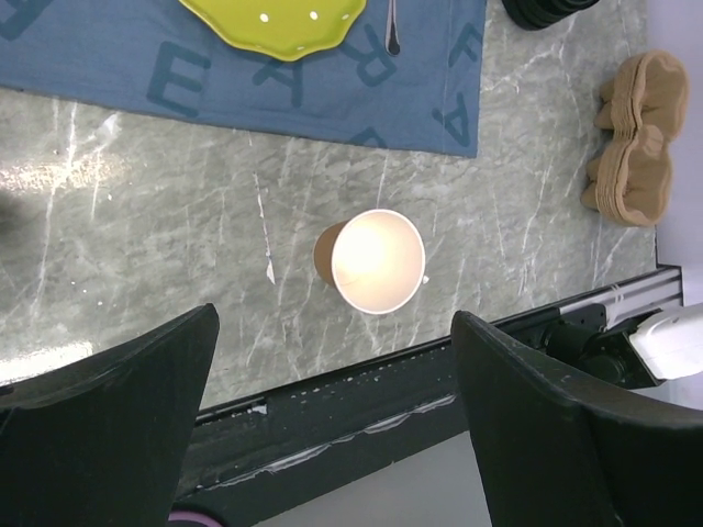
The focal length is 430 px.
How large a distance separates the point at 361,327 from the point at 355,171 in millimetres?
165

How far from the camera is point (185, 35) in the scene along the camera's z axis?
0.365 metres

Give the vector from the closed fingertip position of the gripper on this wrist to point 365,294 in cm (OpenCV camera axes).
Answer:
(2.0, 0.9, 25.9)

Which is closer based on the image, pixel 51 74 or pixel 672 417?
pixel 672 417

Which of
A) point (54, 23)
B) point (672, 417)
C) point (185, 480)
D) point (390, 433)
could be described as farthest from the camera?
point (390, 433)

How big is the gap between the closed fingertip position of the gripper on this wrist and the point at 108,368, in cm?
7.5

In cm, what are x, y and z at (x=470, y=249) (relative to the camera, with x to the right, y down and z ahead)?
(14.4, -2.0, 51.4)

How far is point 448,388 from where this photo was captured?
1.686 feet

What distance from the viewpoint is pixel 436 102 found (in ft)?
1.554

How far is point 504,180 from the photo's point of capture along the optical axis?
52.7 centimetres

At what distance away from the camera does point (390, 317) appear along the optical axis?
476mm

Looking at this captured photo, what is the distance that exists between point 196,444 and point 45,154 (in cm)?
28.0

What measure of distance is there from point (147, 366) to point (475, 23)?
523 millimetres

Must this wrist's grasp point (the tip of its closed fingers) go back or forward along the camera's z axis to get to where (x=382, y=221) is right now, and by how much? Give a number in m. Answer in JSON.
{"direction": "forward", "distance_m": 0.234}

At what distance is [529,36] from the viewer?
20.68 inches

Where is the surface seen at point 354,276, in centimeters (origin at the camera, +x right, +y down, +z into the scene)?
(0.4, 1.0, 45.0)

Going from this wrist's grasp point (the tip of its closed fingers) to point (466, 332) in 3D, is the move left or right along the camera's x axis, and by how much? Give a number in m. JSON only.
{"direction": "right", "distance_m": 0.042}

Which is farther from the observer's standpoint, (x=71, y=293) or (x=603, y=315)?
(x=603, y=315)

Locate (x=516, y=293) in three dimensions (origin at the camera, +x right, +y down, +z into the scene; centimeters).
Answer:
(21.4, 3.5, 55.0)

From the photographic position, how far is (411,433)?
49.5 cm

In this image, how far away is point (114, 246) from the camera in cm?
36.1

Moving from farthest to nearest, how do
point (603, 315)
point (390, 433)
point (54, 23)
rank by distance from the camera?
point (603, 315)
point (390, 433)
point (54, 23)

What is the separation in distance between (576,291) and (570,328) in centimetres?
7.3

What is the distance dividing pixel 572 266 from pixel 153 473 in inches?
23.72

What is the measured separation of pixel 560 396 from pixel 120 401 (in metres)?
0.087

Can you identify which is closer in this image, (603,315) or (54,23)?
(54,23)

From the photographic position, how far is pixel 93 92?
342 millimetres
